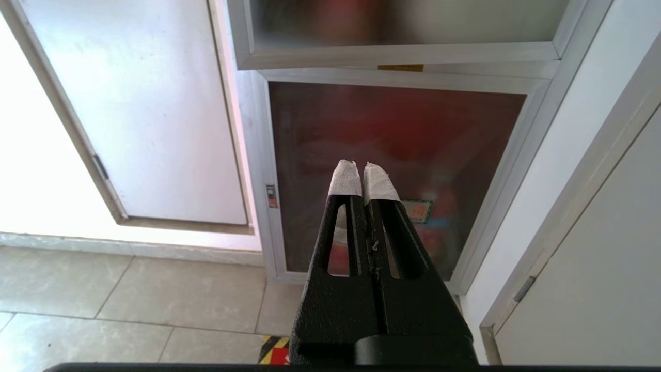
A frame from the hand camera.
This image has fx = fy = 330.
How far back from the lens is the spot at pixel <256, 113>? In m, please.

0.77 m

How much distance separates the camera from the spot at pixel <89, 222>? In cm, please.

134 cm

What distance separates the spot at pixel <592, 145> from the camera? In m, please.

0.58 m

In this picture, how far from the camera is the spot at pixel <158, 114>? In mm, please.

1044 mm

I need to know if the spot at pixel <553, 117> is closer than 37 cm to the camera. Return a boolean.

false

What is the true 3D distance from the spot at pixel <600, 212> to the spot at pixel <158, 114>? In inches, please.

45 in

